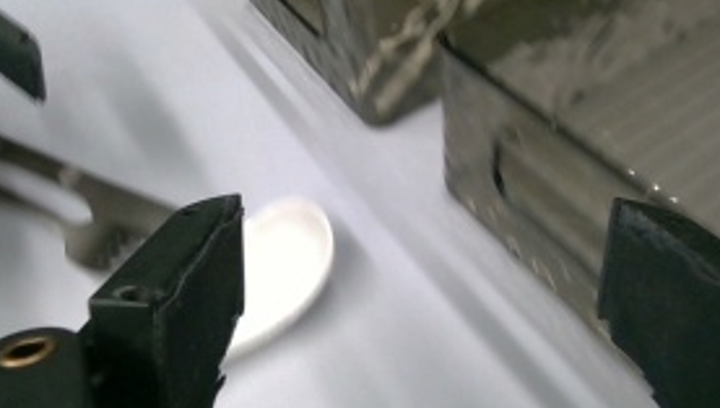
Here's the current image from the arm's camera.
(1) So how far away from us is pixel (463, 354) in this picture?
Solution: 19.4 centimeters
(2) Work out how far the spoon at pixel (284, 261) is from pixel (463, 354).
Solution: 7.4 centimeters
(3) What's the distance to pixel (274, 375) from the camera position?
Solution: 19.9 centimeters
(4) the camera and the spoon at pixel (284, 261) more than 9 centimeters apart? Reply YES or NO.
Solution: YES
(5) From where this photo was taken, how far away is pixel (487, 1)?
Solution: 24.2 centimeters
